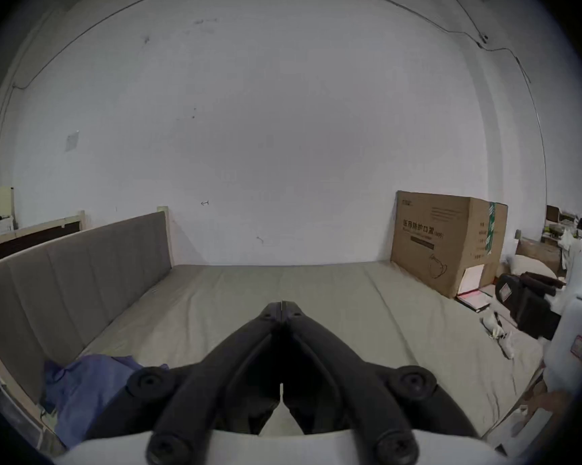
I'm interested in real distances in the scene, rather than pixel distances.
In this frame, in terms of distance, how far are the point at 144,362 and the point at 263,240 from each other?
2.901ft

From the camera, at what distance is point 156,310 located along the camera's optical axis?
0.60 m

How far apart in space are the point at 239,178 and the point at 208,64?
837 mm

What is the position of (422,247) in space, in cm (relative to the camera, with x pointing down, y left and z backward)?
(9.3, -76.0, -94.7)

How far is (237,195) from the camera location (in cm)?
106.5

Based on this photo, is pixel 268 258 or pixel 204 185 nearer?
pixel 204 185

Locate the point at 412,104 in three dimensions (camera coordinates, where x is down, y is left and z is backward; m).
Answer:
(-0.914, -0.908, -1.011)

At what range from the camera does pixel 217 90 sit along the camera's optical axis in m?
0.90

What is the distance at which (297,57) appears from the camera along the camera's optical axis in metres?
0.89

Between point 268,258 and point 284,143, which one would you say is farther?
point 268,258

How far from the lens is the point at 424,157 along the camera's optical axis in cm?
111.5

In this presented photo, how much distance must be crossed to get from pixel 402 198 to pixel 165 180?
1.53 metres

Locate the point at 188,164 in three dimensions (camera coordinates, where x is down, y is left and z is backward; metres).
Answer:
(-0.402, 0.611, -0.990)

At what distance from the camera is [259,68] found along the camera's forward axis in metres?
0.89

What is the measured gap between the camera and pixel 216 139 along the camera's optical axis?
0.98 m

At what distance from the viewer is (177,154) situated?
38.05 inches

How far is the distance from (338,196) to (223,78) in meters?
1.05

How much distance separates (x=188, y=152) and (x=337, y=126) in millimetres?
917

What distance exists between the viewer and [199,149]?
97.9cm

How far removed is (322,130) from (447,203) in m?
0.80
